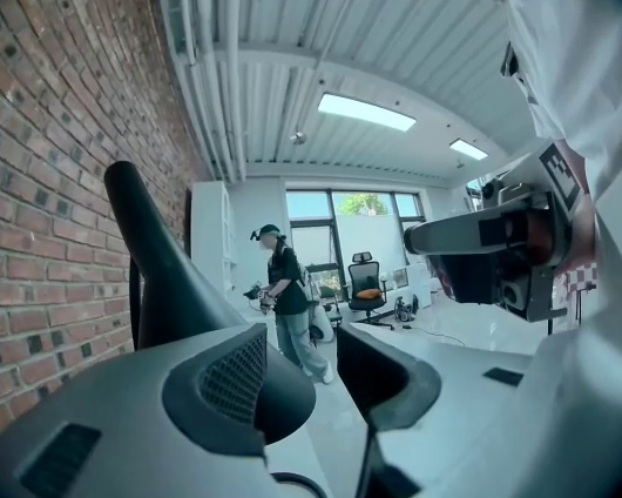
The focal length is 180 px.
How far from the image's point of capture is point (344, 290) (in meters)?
3.195

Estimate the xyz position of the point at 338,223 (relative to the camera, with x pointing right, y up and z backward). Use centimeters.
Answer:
(54.2, 49.2, -343.2)

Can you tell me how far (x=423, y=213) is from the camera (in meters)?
4.223

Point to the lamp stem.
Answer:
(148, 262)

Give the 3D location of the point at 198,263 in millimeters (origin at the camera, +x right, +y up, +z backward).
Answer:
(-856, -121, -1217)

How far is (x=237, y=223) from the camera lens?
2.579 metres

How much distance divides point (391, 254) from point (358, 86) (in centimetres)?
319.6

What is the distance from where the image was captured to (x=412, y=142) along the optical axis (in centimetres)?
258.6

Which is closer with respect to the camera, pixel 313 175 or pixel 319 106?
pixel 319 106

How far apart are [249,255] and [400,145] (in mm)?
3155

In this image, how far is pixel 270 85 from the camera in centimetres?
136.6

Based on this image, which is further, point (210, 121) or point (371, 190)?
point (371, 190)

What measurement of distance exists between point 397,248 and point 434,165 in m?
2.146

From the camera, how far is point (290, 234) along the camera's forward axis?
2.883 meters

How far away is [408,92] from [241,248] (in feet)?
9.579

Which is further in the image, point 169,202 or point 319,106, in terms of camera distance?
point 319,106

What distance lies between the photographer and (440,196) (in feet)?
13.610

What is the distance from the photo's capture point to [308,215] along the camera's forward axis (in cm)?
324.4
